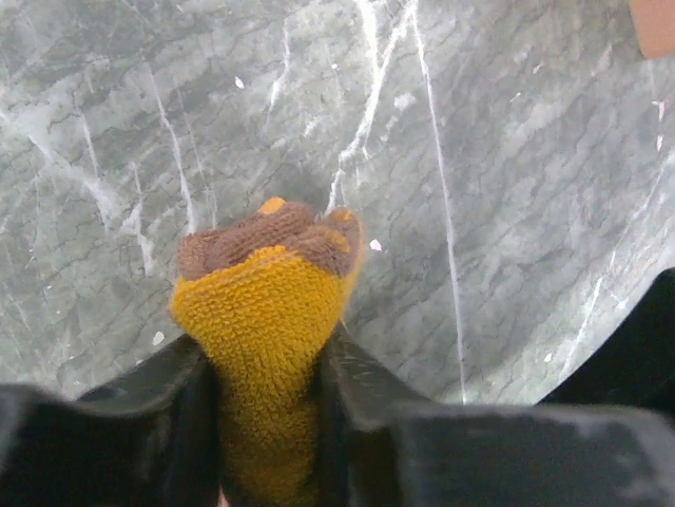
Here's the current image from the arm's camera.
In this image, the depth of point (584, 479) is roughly 3 cm.
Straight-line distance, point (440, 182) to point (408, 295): 5 cm.
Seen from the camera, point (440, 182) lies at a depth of 18 cm.
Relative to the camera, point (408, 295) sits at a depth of 18 cm.
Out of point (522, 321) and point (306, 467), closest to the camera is point (306, 467).
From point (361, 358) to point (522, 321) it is 14 cm.
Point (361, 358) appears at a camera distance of 10 cm.
